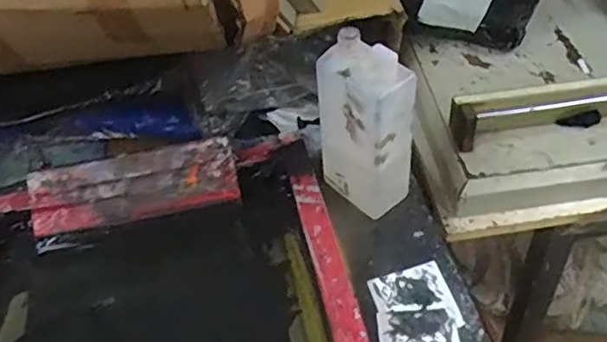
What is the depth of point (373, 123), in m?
0.656
